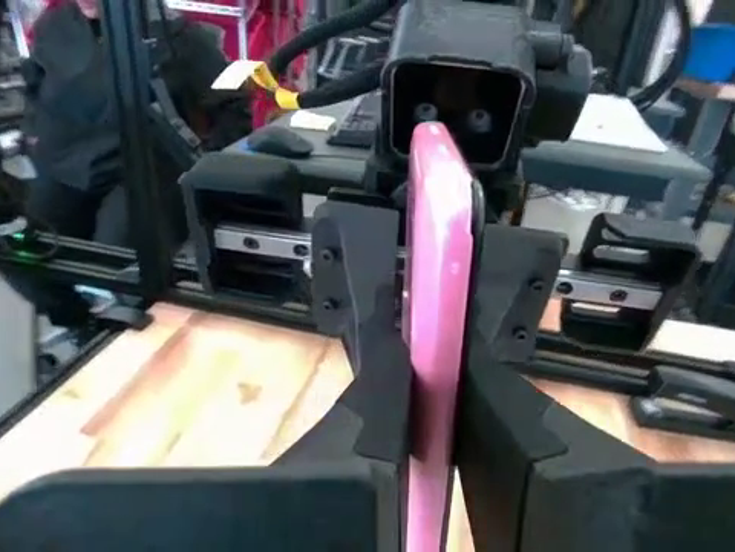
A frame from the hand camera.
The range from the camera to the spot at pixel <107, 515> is 35 mm.
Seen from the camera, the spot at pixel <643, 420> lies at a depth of 468 mm.
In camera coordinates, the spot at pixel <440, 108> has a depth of 164 mm.
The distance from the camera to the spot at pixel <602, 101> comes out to 894 mm.
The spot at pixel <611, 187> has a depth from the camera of 691 mm.
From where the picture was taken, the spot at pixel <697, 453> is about 444 mm away.
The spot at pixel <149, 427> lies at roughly 443 mm from the camera.
